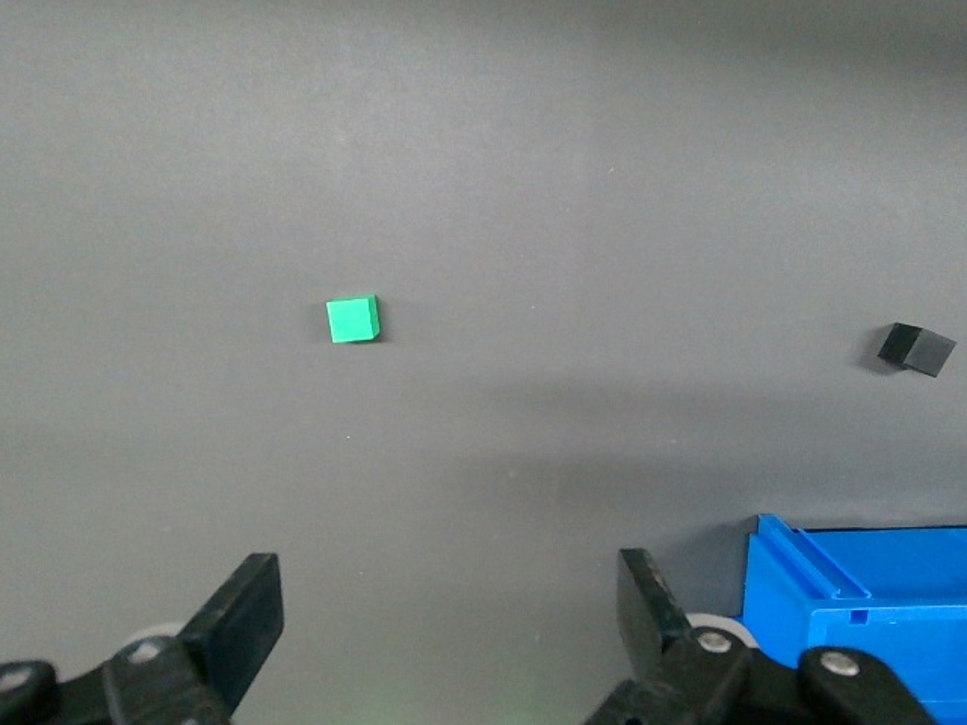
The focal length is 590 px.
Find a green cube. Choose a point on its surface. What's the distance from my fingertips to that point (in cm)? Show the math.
Where the fingertips would meet: pixel (451, 590), depth ≈ 16.4 cm
Green cube: pixel (354, 316), depth ≈ 49.9 cm
Ahead = object depth − fingertip depth = 49.9 − 16.4 = 33.5 cm
Right of the fingertips ≈ -10.4 cm
Down from the fingertips ≈ -10.7 cm
Straight-line distance = √(ahead² + right² + down²) = √(33.5² + (-10.4)² + (-10.7)²) = 36.7 cm
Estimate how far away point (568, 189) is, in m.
0.51
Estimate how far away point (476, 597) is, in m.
0.59
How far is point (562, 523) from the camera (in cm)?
57.6
